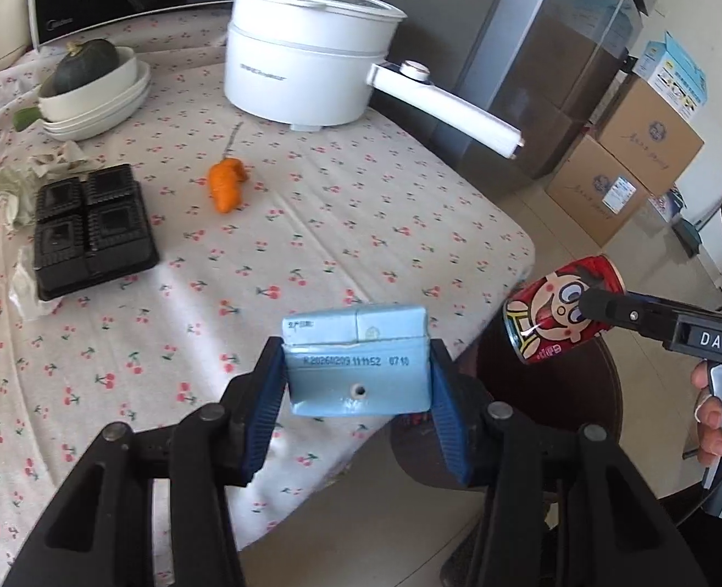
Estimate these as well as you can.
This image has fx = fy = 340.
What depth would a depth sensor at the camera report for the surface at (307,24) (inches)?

10.6 inches

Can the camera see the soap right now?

No

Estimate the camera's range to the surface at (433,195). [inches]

15.3 inches

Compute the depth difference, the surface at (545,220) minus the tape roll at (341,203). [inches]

No tape roll in this image

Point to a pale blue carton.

(356,364)

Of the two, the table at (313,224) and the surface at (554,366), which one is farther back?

The surface at (554,366)

